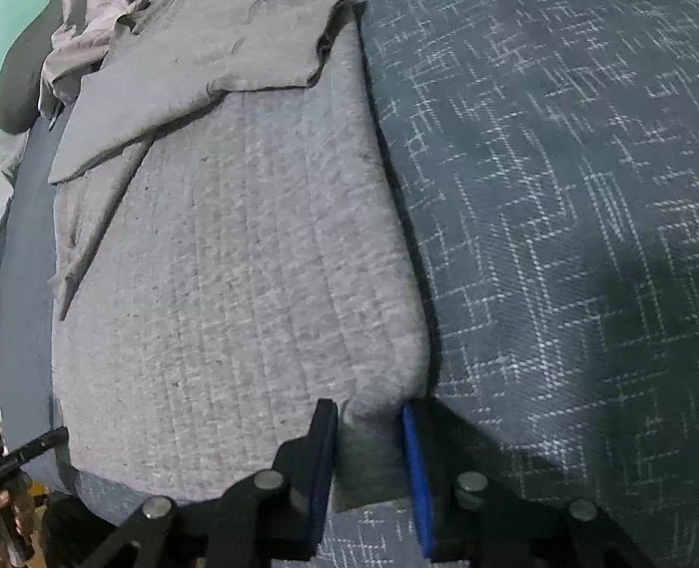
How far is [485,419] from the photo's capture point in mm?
101

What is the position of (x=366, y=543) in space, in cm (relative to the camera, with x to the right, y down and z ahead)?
(0.5, 9.9, 11.6)

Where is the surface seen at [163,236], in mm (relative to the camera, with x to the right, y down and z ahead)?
(-122, -33, 219)

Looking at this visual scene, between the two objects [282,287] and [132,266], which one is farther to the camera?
[132,266]

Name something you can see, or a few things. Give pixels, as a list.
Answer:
- crumpled pale lilac cloth (90, 8)
- dark pillow (14, 99)

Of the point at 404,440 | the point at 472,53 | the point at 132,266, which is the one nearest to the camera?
the point at 404,440

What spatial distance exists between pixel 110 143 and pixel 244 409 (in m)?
0.300

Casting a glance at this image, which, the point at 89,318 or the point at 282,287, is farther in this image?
the point at 89,318

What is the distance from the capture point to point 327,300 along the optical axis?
14.5cm

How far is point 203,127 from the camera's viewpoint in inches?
8.49

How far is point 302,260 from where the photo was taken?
0.152m

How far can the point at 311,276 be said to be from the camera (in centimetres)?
15.0

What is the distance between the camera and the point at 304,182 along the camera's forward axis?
0.517 ft

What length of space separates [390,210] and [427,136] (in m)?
0.033

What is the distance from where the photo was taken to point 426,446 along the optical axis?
91mm

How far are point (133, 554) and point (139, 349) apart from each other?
192 millimetres

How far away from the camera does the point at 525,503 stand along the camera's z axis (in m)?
0.068

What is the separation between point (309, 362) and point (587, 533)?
0.115 m
